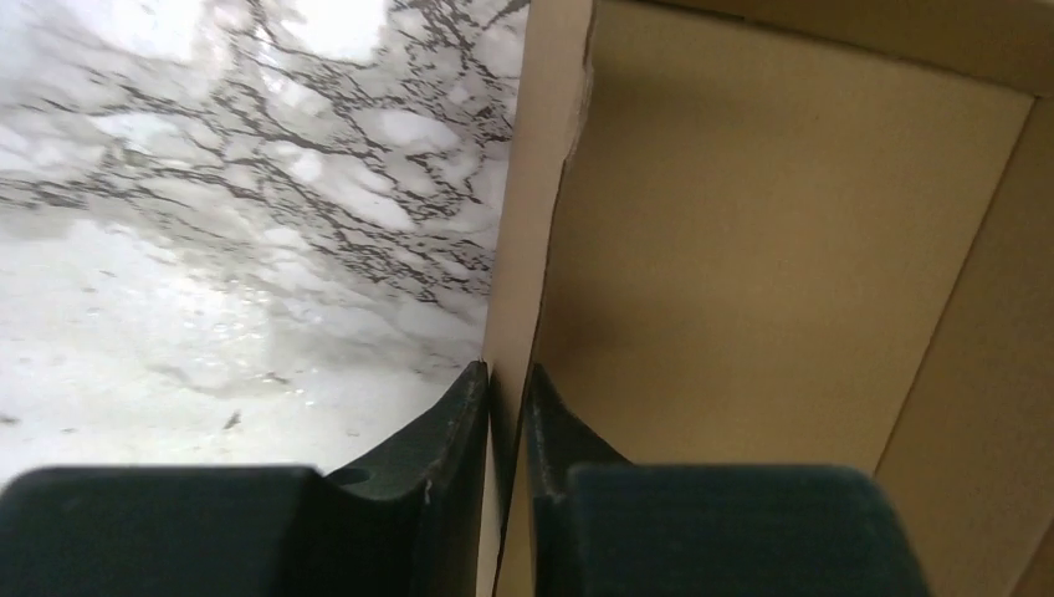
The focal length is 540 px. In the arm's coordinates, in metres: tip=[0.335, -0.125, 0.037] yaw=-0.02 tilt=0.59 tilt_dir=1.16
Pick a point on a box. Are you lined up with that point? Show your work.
Box: pixel (773, 291)
Where the gripper would land: (490, 341)
Error right in the image ≈ 0.101 m
Error up in the image ≈ 0.010 m
Image right, in the arm's axes = (cos(yaw), sin(yaw)) = (cos(-0.02), sin(-0.02)) = (1.000, -0.020)
Image up, in the arm's axes = (-sin(yaw), cos(yaw)) = (0.020, 1.000)
Move = error right × image right + error up × image up = 0.101 × (1.000, -0.020) + 0.010 × (0.020, 1.000) = (0.101, 0.008) m
New position = tip + move = (0.335, -0.125) + (0.101, 0.008) = (0.436, -0.117) m
Distance to move = √(0.101² + 0.008²) = 0.101 m
Lined up (within 0.02 m)? 0.101 ≥ 0.02, so no
